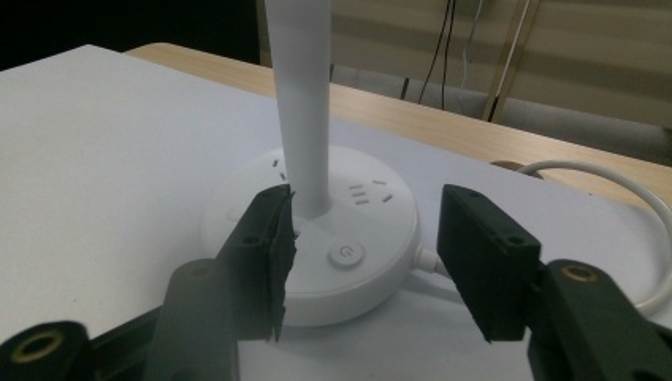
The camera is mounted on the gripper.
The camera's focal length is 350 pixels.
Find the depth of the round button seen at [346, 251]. 15.6cm
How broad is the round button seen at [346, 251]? 1.6cm
